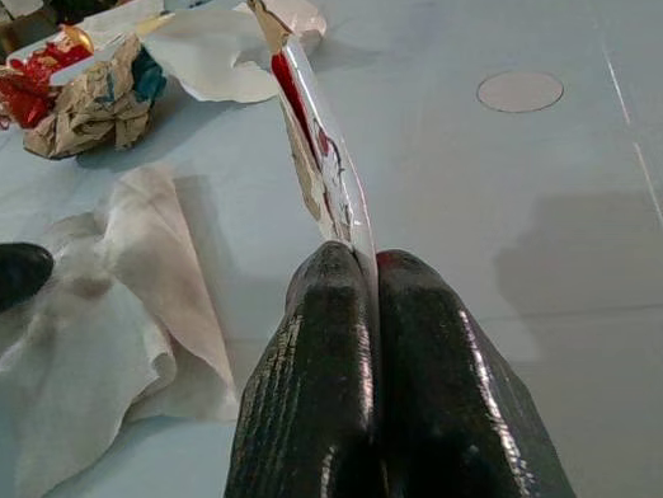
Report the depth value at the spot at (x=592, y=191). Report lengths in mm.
Roughly 238 millimetres.
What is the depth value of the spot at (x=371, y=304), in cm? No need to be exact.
The spot at (x=371, y=304) sits about 8 centimetres away.
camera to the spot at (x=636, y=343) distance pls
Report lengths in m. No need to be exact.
It's 0.18 metres away.
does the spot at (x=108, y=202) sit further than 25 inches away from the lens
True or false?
false
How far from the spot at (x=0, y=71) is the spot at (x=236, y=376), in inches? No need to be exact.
roughly 13 inches
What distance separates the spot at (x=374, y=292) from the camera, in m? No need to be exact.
Maybe 0.08 metres.
